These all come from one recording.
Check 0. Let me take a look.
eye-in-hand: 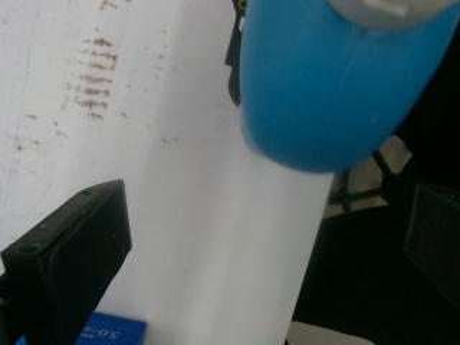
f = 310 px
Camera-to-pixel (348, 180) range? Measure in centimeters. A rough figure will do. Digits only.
92
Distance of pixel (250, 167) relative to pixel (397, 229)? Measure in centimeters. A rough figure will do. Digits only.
26
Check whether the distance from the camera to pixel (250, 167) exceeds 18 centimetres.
yes
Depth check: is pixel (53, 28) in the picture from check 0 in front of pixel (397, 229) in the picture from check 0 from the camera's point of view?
yes
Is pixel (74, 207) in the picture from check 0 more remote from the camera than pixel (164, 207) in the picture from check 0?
no
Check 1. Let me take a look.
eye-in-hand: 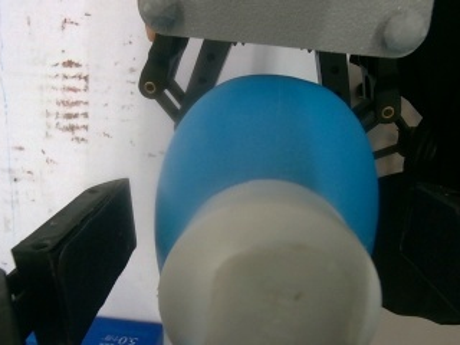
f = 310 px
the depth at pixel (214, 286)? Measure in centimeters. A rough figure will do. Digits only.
7
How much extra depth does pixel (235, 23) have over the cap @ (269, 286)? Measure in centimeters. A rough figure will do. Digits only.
3
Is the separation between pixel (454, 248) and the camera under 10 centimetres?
yes
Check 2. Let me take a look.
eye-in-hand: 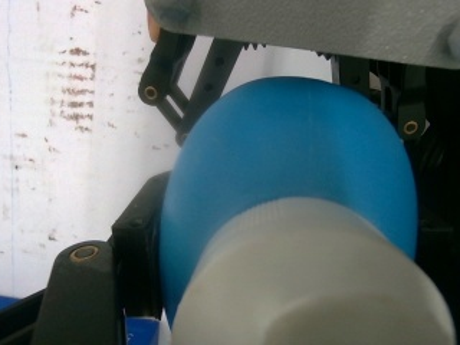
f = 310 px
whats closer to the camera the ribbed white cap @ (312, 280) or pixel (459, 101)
ribbed white cap @ (312, 280)
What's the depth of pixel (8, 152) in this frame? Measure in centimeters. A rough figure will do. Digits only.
30
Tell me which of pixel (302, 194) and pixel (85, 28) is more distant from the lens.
pixel (85, 28)
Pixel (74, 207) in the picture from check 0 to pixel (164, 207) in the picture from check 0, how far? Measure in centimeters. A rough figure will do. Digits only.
24
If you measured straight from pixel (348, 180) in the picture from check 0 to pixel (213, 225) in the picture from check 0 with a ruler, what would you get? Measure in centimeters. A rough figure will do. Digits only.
71
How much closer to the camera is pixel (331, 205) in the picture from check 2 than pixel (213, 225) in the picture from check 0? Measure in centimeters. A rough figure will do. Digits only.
25
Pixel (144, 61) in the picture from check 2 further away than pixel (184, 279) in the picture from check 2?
yes
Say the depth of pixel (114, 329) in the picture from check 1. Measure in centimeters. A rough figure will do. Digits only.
33
